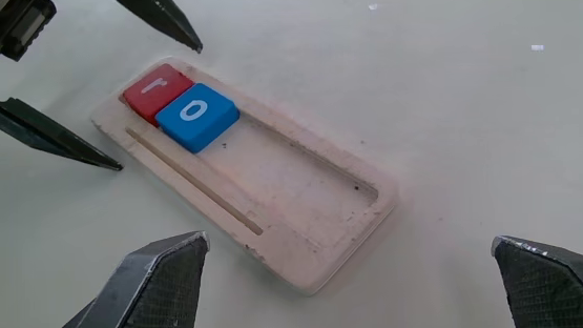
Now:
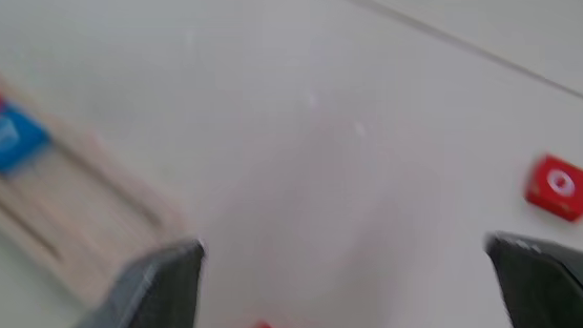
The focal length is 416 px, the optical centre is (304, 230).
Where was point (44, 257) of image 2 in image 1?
[241, 232]
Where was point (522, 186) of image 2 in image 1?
out of view
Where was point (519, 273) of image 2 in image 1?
on the gripper
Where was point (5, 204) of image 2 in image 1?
[198, 180]
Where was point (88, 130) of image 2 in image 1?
[277, 103]
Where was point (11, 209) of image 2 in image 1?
[204, 185]
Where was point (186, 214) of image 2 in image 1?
[402, 182]
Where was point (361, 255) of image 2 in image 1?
out of view
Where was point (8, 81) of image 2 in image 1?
[197, 68]
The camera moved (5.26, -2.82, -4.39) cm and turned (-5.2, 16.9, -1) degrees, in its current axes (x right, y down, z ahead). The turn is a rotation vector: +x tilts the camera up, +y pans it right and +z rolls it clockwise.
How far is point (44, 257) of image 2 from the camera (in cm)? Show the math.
Same point in image 1: (241, 232)
Lens distortion: small
Corrected for the turn = (241, 232) rotated by (5.2, -16.9, 1) degrees = (105, 190)
Parallax in y = 190 - 257 = -67 px
Pixels from centre = 190 - 230 = -40 px
Depth = (focal length * move down - pixels from centre * move ahead) / parallax = (416 * (-2.82) - (-40) * (-4.39)) / (-67) = (-1173.12 - 175.6) / (-67) = -1348.72 / (-67) = 20.1 cm
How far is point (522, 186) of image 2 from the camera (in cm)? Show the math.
Same point in image 1: out of view, so can't triangulate
Depth by eye: about 23.9 cm
